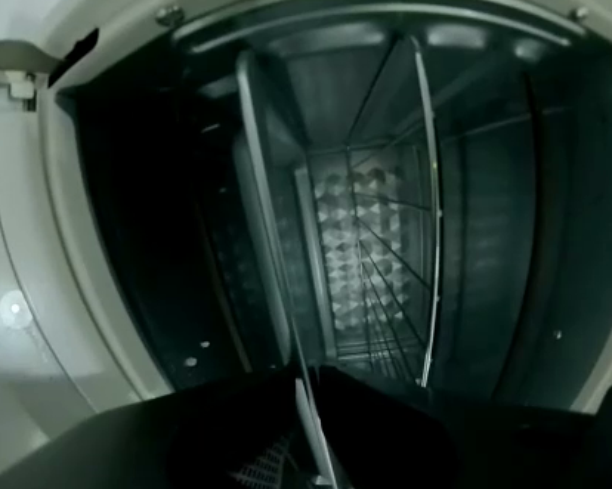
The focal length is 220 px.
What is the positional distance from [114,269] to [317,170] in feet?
0.777

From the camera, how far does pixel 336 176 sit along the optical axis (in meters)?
0.265

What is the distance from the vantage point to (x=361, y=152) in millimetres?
254

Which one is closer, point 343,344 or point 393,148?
point 393,148

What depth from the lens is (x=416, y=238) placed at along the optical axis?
266 millimetres

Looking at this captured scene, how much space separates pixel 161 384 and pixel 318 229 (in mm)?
233

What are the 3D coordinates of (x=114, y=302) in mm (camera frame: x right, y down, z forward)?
(-67, 19, 62)

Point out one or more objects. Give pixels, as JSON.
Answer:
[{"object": "wire rack", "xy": [402, 256]}, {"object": "baking tray", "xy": [269, 241]}]

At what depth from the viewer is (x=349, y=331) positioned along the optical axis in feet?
1.046

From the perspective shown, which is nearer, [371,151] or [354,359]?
[371,151]

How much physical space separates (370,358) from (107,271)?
336 millimetres

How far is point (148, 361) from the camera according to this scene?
7.2 cm

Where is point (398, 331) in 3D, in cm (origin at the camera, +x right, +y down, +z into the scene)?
(13.4, 12.4, 29.4)

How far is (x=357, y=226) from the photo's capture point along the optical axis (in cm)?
27.8

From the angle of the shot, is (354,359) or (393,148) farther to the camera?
(354,359)

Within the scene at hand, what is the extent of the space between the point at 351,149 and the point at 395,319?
232mm

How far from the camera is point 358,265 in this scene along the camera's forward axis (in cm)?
29.1

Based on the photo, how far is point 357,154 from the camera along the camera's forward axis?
255mm
